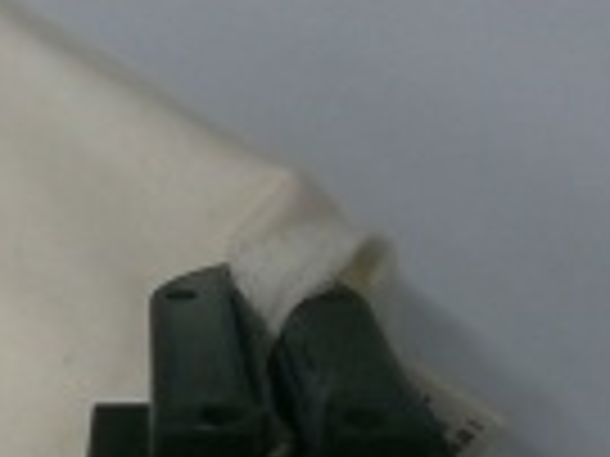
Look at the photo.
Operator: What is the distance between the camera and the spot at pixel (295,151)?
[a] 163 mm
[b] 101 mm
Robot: a
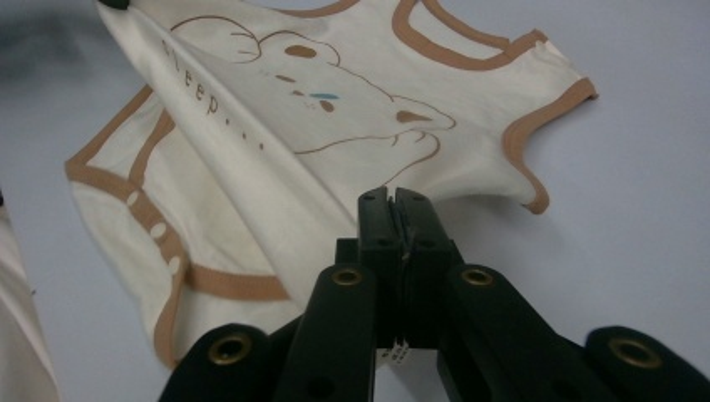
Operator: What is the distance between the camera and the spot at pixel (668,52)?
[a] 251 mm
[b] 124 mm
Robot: a
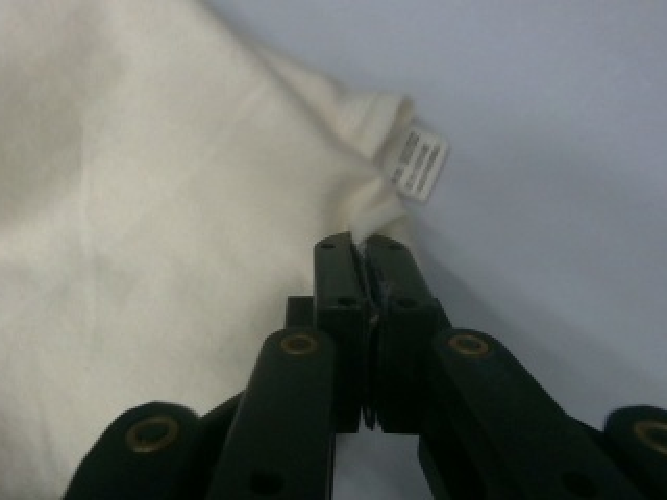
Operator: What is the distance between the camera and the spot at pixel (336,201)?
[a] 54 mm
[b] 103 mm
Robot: b
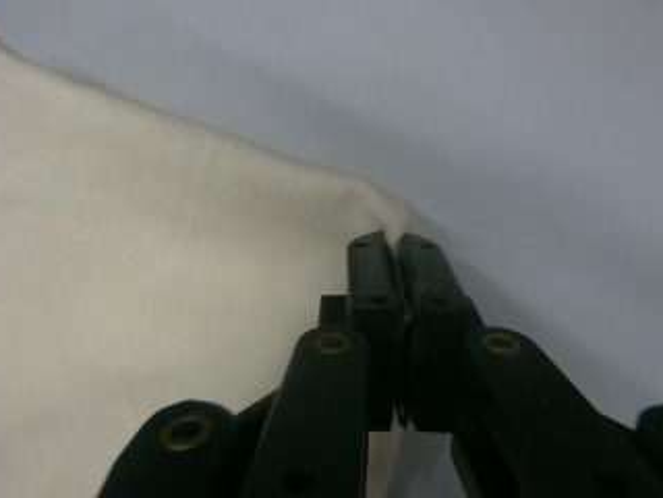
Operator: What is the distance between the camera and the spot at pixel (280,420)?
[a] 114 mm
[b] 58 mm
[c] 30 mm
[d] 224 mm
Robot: b
